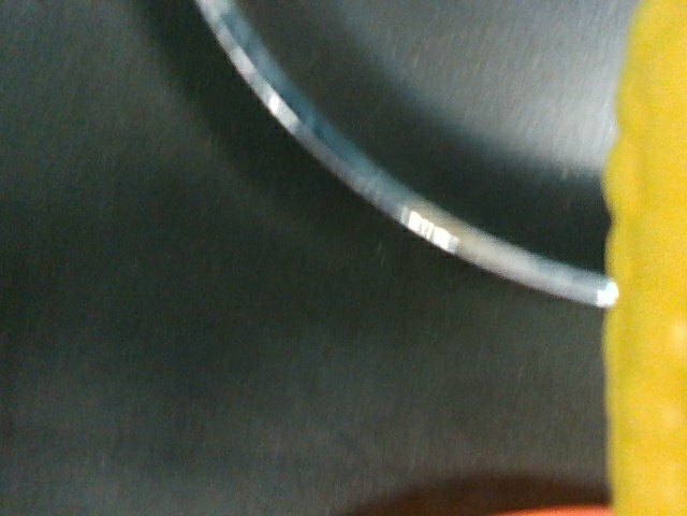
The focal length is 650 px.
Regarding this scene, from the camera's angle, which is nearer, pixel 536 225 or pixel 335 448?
pixel 536 225

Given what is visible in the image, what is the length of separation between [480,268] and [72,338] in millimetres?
107

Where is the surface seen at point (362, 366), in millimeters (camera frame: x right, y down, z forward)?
(5, 28, 169)

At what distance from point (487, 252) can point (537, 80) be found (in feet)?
0.194

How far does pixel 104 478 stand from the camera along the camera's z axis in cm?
17.0

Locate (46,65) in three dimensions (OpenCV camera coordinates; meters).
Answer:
(-0.076, -0.050, 0.169)

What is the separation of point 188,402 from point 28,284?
0.051m

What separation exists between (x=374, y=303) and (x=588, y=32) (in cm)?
8.6

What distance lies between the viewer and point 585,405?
168 millimetres

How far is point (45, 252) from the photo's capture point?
17.0 cm

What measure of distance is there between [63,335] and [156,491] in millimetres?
47

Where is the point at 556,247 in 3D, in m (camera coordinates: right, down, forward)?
(0.045, -0.002, 0.139)

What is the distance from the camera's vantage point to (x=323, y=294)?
16.9 cm

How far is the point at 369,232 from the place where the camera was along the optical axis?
0.552ft

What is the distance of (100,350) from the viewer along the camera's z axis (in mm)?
170

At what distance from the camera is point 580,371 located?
0.168m

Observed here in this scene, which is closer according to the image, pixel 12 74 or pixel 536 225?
pixel 536 225

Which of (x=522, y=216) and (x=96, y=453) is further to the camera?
(x=96, y=453)

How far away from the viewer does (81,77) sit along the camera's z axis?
0.553ft

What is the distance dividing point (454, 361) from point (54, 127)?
0.391 feet

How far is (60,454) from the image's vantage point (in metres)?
0.170
